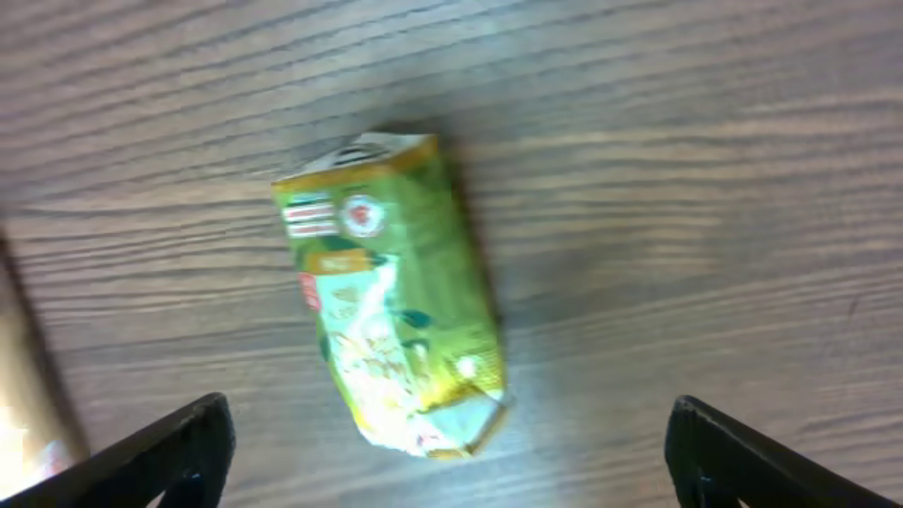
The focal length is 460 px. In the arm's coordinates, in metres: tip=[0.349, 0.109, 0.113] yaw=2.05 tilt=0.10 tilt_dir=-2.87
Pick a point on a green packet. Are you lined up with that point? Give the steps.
Green packet: pixel (392, 287)
Where the gripper would land: (444, 277)
Gap right in the picture ~ -0.018 m
Gap up in the picture ~ -0.001 m
Picture right, in the arm's axes = (cos(yaw), sin(yaw)) = (cos(2.05), sin(2.05)) = (-0.461, 0.887)
Picture up, in the arm's axes = (-sin(yaw), cos(yaw)) = (-0.887, -0.461)
Move = gap right * picture right + gap up * picture up = -0.018 * (-0.461, 0.887) + (-0.001) * (-0.887, -0.461) = (0.009, -0.016) m
Goal = tip + move = (0.349, 0.109) + (0.009, -0.016) = (0.358, 0.093) m
Distance to move = sqrt(0.009**2 + (-0.016)**2) = 0.018 m
Lined up (within 0.02 m)? 0.018 < 0.02, so yes
